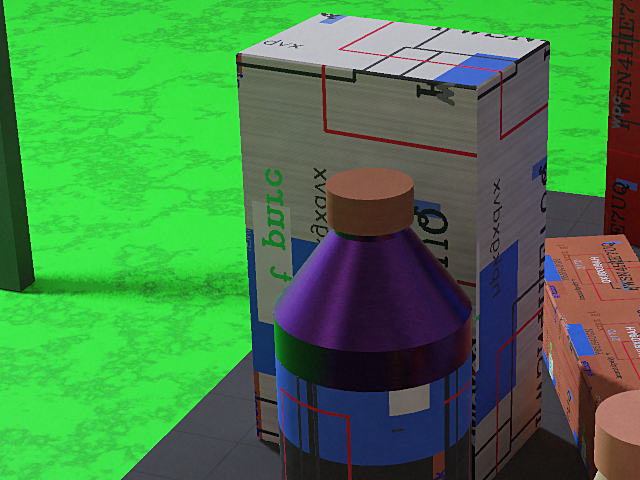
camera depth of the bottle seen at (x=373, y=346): 52.5 cm.
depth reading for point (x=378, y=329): 52.6 cm.
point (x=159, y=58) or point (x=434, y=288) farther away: Point (x=159, y=58).
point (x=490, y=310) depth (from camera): 61.3 cm.
